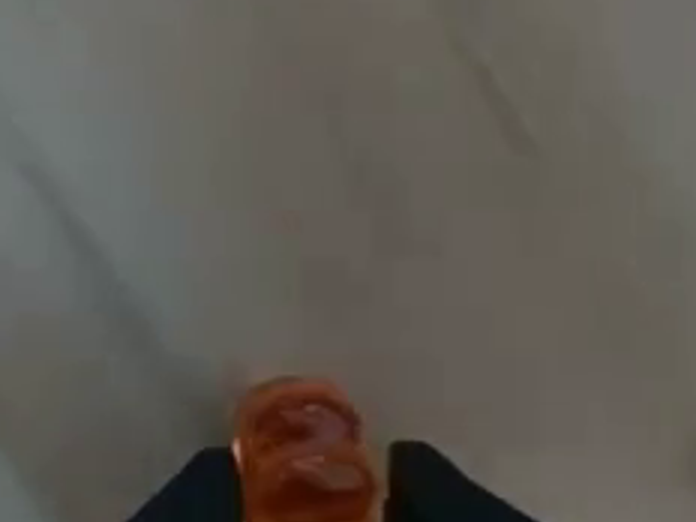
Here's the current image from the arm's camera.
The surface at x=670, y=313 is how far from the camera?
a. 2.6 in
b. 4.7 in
b.
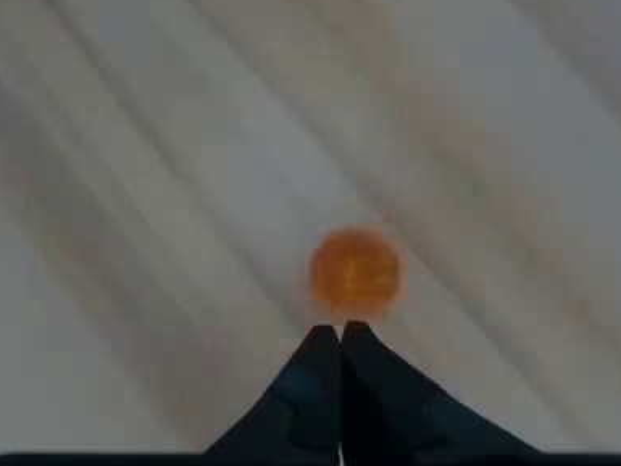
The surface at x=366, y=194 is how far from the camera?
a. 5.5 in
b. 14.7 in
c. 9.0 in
a.
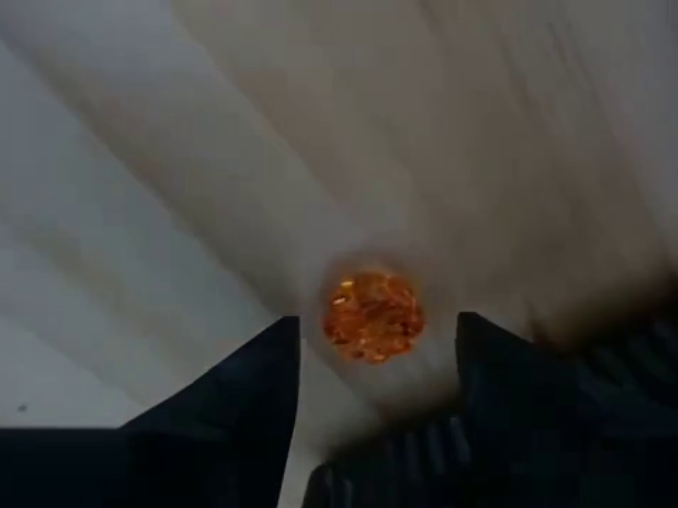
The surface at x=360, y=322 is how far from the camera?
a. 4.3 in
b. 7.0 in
a.
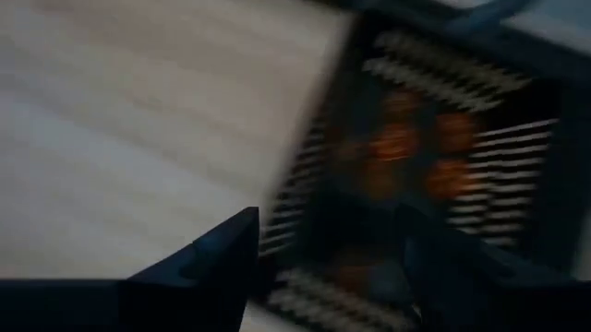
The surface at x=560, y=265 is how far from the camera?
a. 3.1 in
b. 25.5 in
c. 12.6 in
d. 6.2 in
d.
